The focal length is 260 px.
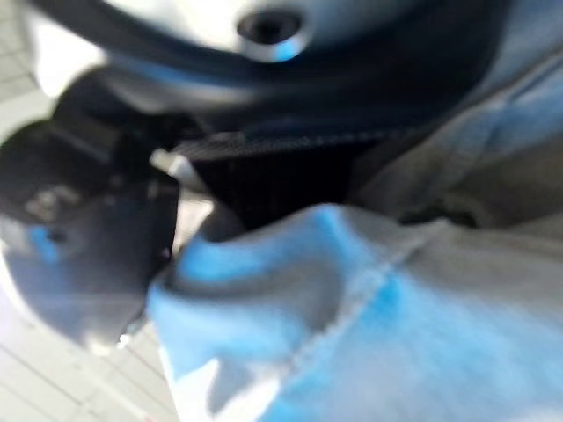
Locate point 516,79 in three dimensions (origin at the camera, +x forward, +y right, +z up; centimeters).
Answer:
(6.7, 6.1, 3.7)

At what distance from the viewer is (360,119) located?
0.204 ft

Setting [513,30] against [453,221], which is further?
[453,221]

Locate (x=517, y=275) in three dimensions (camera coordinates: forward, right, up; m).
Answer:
(0.051, 0.046, -0.011)

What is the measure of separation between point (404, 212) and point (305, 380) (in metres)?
0.063

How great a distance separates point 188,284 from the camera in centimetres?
7.3

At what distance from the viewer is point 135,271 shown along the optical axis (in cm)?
7.2

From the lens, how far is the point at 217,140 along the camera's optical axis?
0.070 meters

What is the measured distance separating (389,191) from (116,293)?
92 mm

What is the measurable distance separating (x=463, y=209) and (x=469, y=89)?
0.035 meters

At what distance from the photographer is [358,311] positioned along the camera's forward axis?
5.0 centimetres

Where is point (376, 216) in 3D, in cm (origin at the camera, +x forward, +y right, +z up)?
(6.3, 2.3, 0.1)

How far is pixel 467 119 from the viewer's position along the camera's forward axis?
0.085 meters

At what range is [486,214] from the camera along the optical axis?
3.05 inches

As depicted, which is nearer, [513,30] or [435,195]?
[513,30]

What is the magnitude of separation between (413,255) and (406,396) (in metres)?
0.033

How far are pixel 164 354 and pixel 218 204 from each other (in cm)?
5.2

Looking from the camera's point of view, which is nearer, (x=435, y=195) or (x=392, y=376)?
(x=392, y=376)

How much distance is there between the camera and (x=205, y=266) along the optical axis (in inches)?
2.62

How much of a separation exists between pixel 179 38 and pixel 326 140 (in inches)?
1.45

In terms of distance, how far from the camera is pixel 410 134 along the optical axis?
0.090 m
